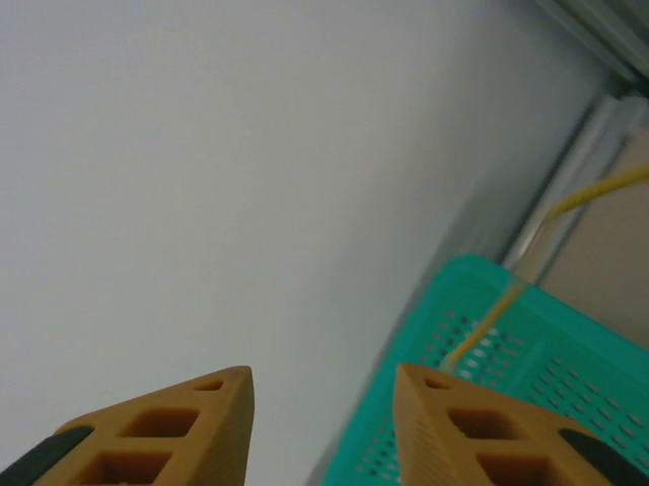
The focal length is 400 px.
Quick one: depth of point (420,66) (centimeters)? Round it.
34cm
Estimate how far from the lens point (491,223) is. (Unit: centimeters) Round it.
44cm
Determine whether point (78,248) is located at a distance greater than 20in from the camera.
nope
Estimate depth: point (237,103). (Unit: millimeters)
310mm
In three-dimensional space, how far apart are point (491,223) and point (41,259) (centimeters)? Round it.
43cm
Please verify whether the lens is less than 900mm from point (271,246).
yep
